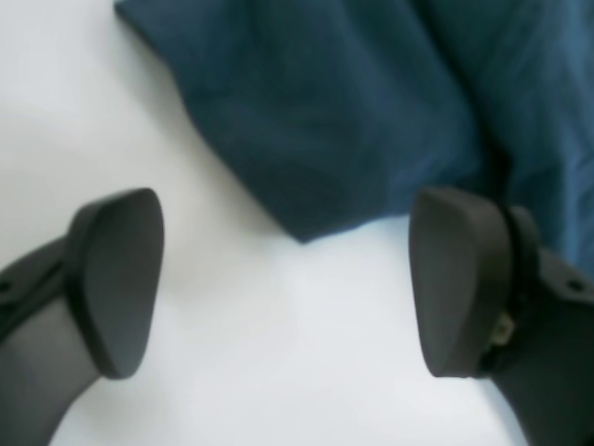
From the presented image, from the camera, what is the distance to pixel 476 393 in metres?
0.154

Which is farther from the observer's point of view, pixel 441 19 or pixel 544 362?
pixel 441 19

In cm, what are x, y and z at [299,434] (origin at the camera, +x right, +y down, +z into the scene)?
(0.1, 6.2, 12.7)

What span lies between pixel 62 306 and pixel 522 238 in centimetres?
7.9

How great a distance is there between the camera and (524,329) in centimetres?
7.6

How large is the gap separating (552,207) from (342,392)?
85mm

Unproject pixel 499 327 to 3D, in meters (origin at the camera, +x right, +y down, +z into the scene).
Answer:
(0.036, 0.019, 0.077)

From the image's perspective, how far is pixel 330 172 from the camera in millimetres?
127

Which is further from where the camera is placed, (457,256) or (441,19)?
(441,19)

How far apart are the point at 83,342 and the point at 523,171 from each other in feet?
0.421

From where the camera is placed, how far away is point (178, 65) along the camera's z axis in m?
0.127

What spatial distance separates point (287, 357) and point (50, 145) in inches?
3.40

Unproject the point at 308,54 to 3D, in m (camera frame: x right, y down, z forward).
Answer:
(0.003, -0.048, 0.129)

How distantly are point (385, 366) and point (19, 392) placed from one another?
107mm

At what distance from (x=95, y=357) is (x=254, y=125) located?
0.076m

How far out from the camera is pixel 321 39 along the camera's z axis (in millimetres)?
129

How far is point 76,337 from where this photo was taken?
0.078 m

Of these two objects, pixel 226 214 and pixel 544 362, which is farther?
pixel 226 214

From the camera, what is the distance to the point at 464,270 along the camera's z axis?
0.078m

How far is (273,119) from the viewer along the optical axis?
5.12 inches

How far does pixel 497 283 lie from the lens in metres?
0.074
